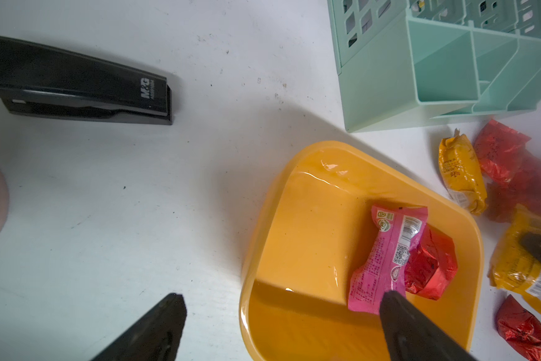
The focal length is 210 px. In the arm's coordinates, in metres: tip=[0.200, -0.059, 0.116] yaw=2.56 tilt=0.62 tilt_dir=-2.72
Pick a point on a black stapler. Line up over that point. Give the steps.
Black stapler: at (49, 82)
Spot straight below the gripper: (244, 245)
Gap right in the picture ≈ -0.121 m
Gap up in the picture ≈ 0.109 m
Picture right, in the arm's axes = (cos(yaw), sin(yaw)) = (cos(2.56), sin(2.56)) = (-0.836, 0.549)
Picture up, in the arm's axes = (-sin(yaw), cos(yaw)) = (-0.549, -0.836)
Move = gap right * picture right + gap up * picture up = -0.121 * (-0.836, 0.549) + 0.109 * (-0.549, -0.836) = (0.041, -0.158) m
Goal = tip + move = (0.200, -0.059) + (0.041, -0.158) = (0.241, -0.217) m
Length of the move = sqrt(0.041^2 + (-0.158)^2) = 0.163 m
Lined up to begin with (within 0.02 m)? 0.163 >= 0.02, so no
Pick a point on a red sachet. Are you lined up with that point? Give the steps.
Red sachet: at (431, 268)
Spot straight below the gripper: (244, 245)
Gap right in the picture ≈ 0.181 m
Gap up in the picture ≈ -0.026 m
Picture right, in the arm's axes = (cos(yaw), sin(yaw)) = (cos(2.56), sin(2.56)) = (-0.836, 0.549)
Picture up, in the arm's axes = (-sin(yaw), cos(yaw)) = (-0.549, -0.836)
Move = gap right * picture right + gap up * picture up = 0.181 * (-0.836, 0.549) + (-0.026) * (-0.549, -0.836) = (-0.137, 0.121) m
Goal = tip + move = (0.200, -0.059) + (-0.137, 0.121) = (0.063, 0.062) m
Length of the move = sqrt((-0.137)^2 + 0.121^2) = 0.183 m
Lined up (within 0.02 m)? 0.183 >= 0.02, so no
